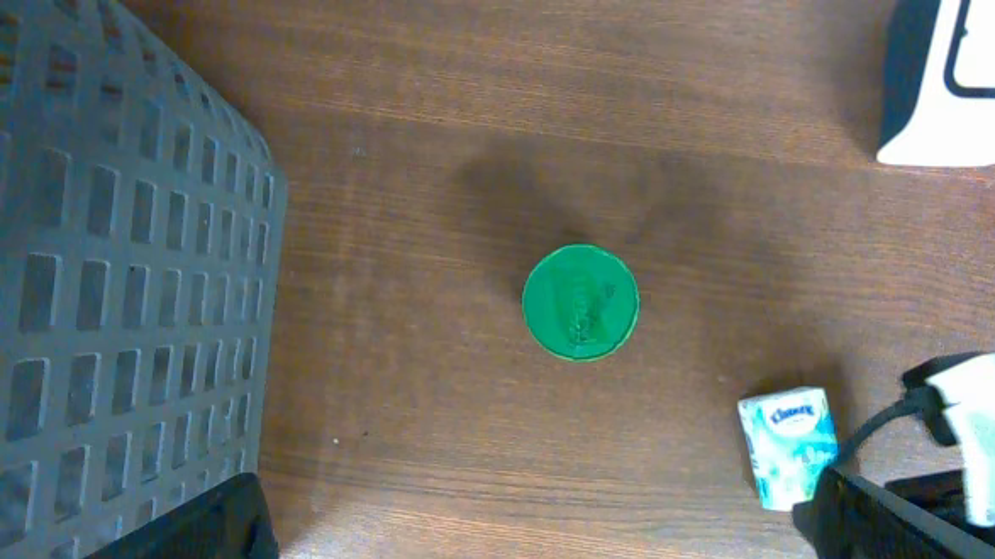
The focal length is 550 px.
For an observer opposite the camera and looking at it, does the green-lidded jar appear to the right of the teal packet at 789,429?
[A] yes [B] no
=> [A] yes
Suppose someone mistakenly exchanged the positions of the green-lidded jar and the teal packet at 789,429. Would the teal packet at 789,429 end up on the right or left of the green-lidded jar from this camera's view?
[A] left [B] right
=> [A] left
Which side should I shove the grey basket at 144,185 from, left or right, so it slides out of the frame across the more distant side edge?
[A] right [B] left
=> [B] left
Suppose the grey basket at 144,185 and a cup placed at the exact middle of the image trade positions. Which way does the grey basket at 144,185 travel, right or left?
[A] left [B] right
=> [B] right
